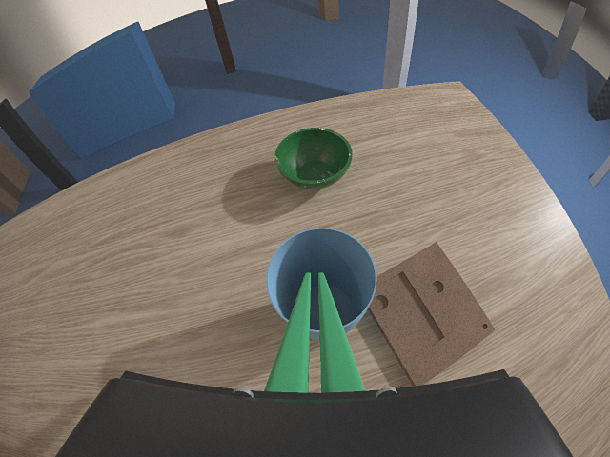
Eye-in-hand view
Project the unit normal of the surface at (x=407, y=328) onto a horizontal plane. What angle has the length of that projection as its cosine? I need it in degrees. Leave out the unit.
90
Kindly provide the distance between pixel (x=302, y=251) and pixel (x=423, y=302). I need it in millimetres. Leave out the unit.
138
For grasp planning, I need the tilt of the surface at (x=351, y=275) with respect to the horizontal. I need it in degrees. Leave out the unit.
86
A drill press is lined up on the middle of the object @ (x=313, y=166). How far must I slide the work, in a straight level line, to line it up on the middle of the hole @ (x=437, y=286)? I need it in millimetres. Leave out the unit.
201
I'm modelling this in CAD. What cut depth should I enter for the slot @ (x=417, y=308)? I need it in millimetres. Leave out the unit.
3
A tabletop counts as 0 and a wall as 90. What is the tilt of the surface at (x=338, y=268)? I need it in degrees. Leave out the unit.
86
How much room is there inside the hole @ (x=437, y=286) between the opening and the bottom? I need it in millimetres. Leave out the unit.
4
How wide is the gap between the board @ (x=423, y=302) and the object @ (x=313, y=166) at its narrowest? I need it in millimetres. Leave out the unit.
112
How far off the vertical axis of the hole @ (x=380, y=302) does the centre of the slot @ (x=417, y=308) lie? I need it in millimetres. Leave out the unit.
38
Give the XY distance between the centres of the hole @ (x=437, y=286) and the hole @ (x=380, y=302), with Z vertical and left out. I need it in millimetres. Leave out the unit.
63
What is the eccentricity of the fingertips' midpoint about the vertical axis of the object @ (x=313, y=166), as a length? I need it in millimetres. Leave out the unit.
183
